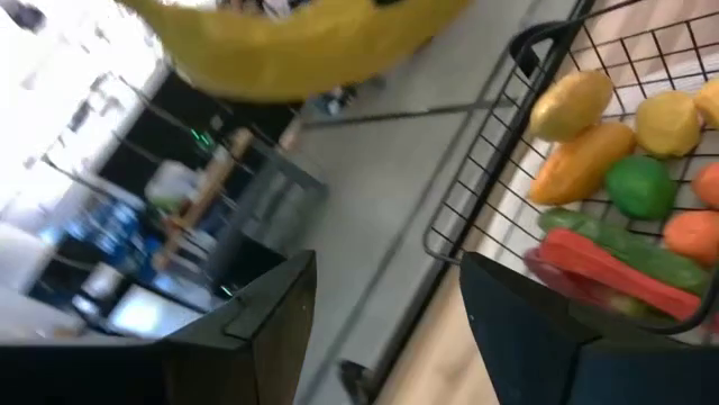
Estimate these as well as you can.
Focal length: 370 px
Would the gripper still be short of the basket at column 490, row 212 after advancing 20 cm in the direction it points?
Yep.
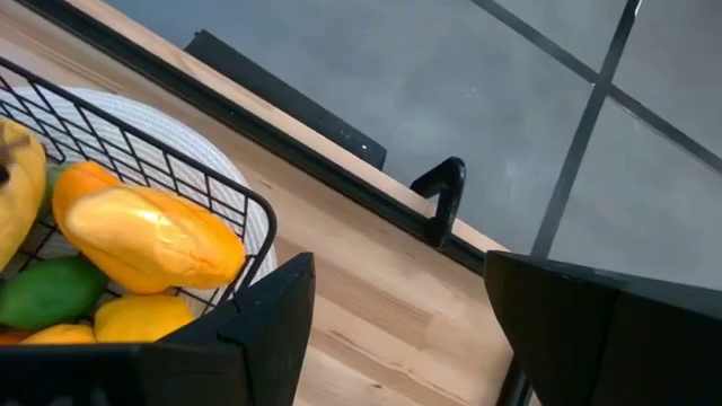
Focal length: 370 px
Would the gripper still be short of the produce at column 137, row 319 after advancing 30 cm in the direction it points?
Nope.
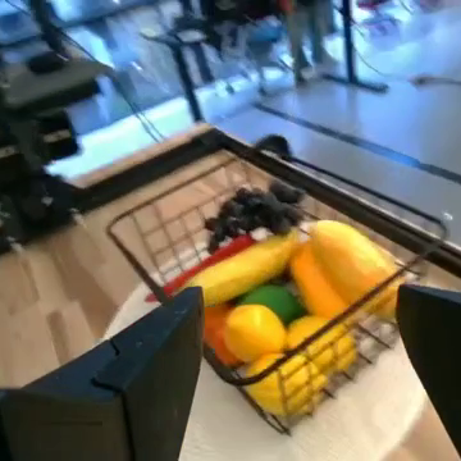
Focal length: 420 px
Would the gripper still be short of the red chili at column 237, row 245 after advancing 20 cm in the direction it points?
Yep.
